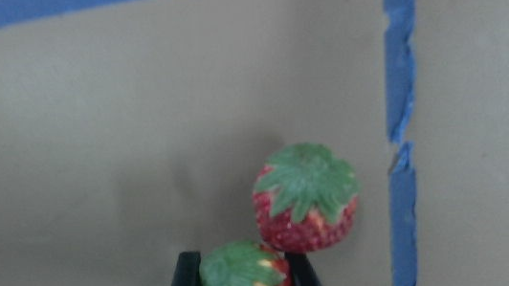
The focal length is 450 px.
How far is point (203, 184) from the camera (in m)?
0.149
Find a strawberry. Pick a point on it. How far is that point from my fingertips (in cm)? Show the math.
Where the fingertips would meet: at (242, 281), depth ≈ 15.9 cm
Strawberry: at (305, 188), depth ≈ 12.2 cm
Forward = object depth - fingertip depth = 12.2 - 15.9 = -3.7 cm
Right of the fingertips ≈ 1.4 cm
Down from the fingertips ≈ -3.4 cm
Total distance = √(forward² + right² + down²) = √((-3.7)² + 1.4² + (-3.4)²) = 5.2 cm
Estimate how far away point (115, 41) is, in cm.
13.3
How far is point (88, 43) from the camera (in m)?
0.133
